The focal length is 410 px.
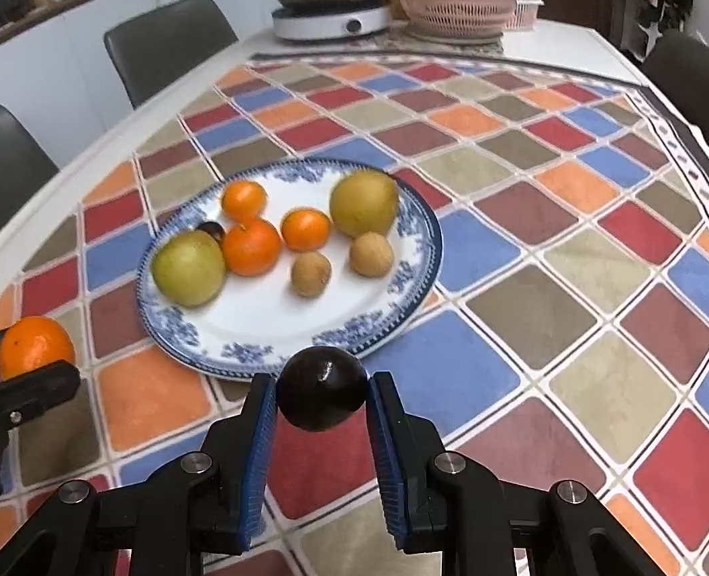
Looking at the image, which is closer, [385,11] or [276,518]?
[276,518]

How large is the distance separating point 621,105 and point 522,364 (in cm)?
48.3

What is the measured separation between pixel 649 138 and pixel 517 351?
0.390 metres

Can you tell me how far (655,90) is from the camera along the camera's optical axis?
518mm

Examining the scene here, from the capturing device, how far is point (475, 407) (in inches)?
8.07

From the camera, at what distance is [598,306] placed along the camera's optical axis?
0.240 m

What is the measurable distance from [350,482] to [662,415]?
182mm

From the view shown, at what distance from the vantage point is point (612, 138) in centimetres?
39.1

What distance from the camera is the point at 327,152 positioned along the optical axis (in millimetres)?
390

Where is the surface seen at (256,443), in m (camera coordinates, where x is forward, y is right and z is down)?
(0.088, -0.022, 0.036)

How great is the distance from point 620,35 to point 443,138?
2070 millimetres

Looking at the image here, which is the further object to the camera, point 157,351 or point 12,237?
point 12,237

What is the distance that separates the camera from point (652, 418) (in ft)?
0.603

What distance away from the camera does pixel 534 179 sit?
13.31 inches

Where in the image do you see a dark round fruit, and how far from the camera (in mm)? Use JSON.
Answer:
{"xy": [321, 391], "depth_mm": 114}

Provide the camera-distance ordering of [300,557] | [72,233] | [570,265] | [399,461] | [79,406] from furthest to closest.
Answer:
[72,233]
[570,265]
[79,406]
[300,557]
[399,461]

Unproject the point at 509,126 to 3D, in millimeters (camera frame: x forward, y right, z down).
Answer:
(409, 174, -175)

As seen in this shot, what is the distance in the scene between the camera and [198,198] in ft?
1.089
